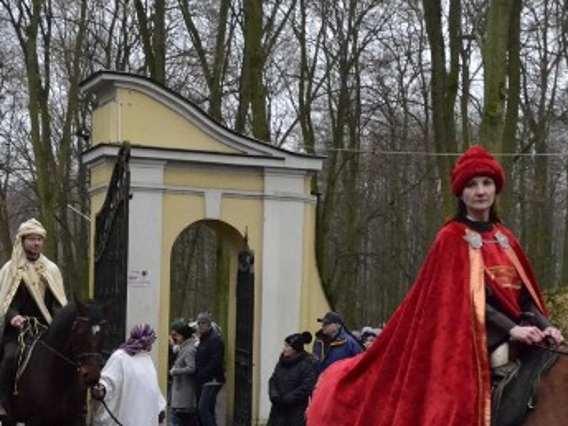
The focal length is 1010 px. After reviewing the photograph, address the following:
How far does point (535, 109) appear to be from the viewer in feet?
101

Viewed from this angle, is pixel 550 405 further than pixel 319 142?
No

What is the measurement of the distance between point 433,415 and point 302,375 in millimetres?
6932

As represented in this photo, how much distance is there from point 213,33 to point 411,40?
5.25 meters

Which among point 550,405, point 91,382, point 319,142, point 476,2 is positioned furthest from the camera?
point 319,142

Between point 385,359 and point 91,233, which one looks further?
point 91,233

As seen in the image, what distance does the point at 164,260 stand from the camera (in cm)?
1315

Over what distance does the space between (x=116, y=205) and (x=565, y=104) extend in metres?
20.5

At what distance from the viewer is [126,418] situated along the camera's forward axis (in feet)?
30.8

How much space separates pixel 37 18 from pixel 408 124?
11930mm

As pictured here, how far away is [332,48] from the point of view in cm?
2790

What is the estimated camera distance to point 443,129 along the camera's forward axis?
49.0 feet

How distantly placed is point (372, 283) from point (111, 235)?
26.2 meters

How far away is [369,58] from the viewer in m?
27.8

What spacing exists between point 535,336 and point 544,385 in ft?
0.78

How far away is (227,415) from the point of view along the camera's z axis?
559 inches

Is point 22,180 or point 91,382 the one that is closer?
point 91,382

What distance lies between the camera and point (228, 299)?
54.6 ft

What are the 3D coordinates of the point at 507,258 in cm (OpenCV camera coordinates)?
(112, 23, 513)

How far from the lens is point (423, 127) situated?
2924 cm

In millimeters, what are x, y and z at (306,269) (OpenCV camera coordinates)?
(306, 796, 14039)

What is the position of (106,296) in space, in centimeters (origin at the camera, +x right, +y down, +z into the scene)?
(-209, 98, 1177)

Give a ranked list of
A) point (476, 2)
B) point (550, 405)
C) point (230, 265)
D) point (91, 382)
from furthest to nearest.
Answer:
point (476, 2), point (230, 265), point (91, 382), point (550, 405)
